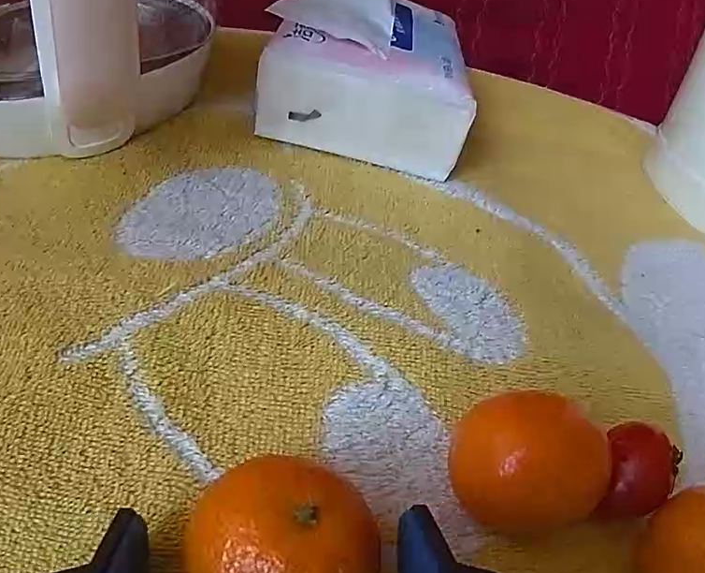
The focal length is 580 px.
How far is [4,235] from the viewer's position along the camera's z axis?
0.174m

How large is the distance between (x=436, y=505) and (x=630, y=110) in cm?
71.4

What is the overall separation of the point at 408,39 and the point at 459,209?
0.087 m

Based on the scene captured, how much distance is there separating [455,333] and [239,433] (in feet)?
0.244

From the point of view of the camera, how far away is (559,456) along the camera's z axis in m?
0.123

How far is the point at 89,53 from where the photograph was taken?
15.6 centimetres

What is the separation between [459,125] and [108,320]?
164mm

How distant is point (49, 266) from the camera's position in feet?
0.546

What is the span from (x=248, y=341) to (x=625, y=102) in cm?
70.5

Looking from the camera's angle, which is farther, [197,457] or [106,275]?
[106,275]

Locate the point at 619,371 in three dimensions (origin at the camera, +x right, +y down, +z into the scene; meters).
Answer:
(0.096, 0.027, 0.189)

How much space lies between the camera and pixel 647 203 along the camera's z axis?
0.306 metres

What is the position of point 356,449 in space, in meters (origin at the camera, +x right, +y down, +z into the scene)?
(0.002, 0.042, 0.145)

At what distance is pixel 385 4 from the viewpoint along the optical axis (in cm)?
27.6

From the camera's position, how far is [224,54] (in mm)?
311

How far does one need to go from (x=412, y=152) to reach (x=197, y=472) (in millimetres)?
172

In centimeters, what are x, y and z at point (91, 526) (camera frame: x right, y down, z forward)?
(-5.9, 5.4, 11.3)

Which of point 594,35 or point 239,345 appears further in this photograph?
point 594,35

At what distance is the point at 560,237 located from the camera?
246 millimetres

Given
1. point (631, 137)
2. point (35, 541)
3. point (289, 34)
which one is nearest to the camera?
point (35, 541)

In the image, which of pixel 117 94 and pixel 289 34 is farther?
pixel 289 34

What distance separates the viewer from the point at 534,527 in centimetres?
12.6

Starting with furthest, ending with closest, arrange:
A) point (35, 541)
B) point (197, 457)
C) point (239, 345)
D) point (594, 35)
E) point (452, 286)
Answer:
point (594, 35), point (452, 286), point (239, 345), point (197, 457), point (35, 541)
